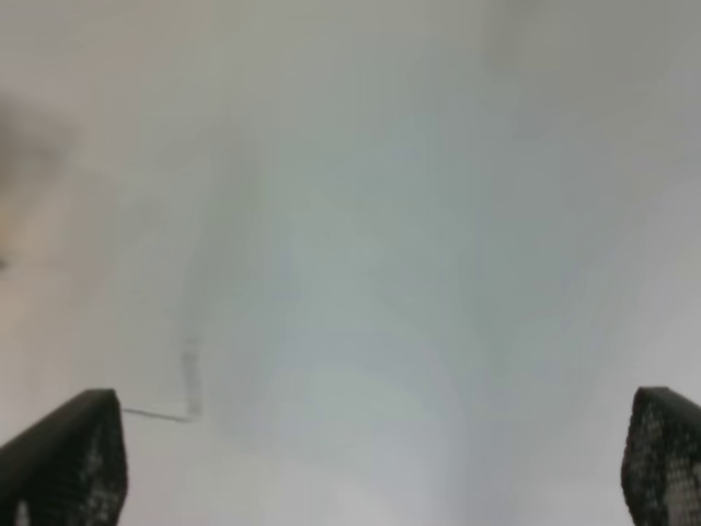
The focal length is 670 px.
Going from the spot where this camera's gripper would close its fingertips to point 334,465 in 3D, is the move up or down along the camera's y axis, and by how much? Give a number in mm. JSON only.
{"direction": "down", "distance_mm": 50}

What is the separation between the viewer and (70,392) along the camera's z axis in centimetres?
28.4

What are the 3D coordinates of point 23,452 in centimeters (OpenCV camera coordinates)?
(-4.7, 2.7, 9.7)

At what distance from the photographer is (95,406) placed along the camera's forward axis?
0.382ft

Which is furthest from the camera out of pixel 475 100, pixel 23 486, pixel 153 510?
pixel 153 510

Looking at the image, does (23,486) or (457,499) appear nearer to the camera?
(23,486)

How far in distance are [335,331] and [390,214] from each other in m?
0.05

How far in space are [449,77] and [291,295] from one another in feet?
0.31

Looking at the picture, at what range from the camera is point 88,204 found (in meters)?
0.25

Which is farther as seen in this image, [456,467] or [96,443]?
[456,467]

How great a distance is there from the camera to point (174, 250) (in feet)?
0.83

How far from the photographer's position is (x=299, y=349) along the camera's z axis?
0.825 feet

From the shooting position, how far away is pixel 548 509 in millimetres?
251

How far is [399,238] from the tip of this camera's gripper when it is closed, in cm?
11.4

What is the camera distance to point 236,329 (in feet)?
0.84

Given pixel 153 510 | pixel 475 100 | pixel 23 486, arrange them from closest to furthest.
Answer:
pixel 23 486
pixel 475 100
pixel 153 510

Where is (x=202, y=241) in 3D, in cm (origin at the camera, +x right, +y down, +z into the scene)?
(-5.6, -0.8, 24.8)

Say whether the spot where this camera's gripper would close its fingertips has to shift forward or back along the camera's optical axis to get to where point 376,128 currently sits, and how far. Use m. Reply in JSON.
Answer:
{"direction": "forward", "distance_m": 0.096}

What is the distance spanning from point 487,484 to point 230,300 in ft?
0.39

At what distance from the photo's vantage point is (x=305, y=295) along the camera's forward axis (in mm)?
243

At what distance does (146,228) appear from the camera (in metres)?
0.25

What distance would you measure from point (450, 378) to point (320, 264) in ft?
0.20

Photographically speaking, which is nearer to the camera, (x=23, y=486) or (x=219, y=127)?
(x=23, y=486)

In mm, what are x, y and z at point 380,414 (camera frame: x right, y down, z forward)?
(10, 57, 253)

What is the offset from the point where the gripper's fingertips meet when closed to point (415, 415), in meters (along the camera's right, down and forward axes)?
(0.021, 0.027, 0.130)

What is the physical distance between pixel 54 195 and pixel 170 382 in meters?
0.09
